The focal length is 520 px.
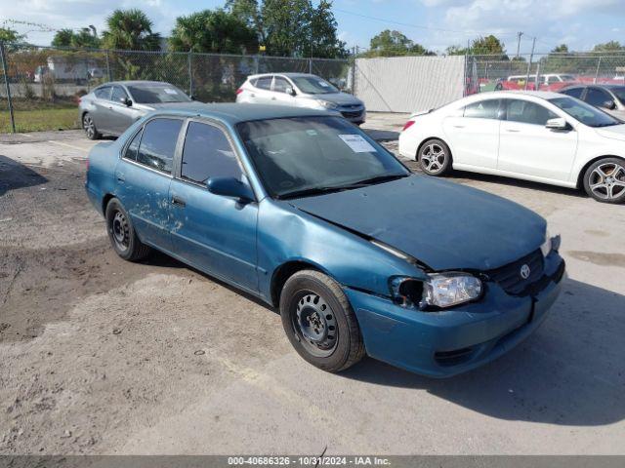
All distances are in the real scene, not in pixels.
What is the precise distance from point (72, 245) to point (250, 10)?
118 feet

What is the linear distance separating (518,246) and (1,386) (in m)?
3.33

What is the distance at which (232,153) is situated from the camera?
12.8 feet

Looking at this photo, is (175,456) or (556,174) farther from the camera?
(556,174)

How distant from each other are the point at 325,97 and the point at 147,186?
1047cm

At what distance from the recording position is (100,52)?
17.4 metres

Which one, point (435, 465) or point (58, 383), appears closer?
point (435, 465)

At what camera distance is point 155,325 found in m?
4.02

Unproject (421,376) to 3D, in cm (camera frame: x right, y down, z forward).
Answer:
(71, 93, 337)

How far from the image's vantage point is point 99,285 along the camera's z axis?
15.7 feet

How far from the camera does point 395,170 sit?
4.40 meters

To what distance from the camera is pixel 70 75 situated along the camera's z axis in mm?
21953

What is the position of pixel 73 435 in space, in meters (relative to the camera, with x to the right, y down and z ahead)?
(-1.29, 1.09, 2.82)

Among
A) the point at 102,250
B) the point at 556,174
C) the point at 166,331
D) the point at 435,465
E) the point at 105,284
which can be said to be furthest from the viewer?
the point at 556,174

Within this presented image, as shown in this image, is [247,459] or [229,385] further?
[229,385]

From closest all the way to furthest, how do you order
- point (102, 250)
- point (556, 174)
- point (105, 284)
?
point (105, 284) < point (102, 250) < point (556, 174)

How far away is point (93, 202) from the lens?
5.68 metres

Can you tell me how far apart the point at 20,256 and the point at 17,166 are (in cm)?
527

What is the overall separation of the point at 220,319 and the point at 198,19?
91.4 ft

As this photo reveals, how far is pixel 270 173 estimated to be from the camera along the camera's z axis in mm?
3748

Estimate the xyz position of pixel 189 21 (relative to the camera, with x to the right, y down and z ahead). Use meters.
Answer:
(-6.61, -11.46, 28.06)

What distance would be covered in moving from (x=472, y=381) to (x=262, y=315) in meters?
1.68

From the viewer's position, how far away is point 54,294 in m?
4.56
